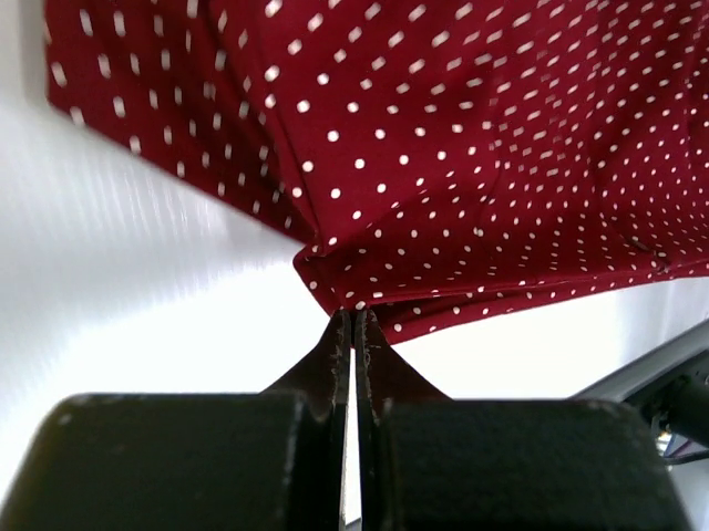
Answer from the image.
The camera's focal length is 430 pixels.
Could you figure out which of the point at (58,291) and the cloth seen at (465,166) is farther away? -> the cloth seen at (465,166)
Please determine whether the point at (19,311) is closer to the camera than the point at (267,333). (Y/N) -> Y
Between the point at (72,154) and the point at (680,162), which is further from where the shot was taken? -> the point at (680,162)
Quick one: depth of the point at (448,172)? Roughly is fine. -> 19 centimeters
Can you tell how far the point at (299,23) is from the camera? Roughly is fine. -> 15 centimeters
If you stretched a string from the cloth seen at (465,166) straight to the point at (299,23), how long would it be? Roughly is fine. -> 9 centimeters
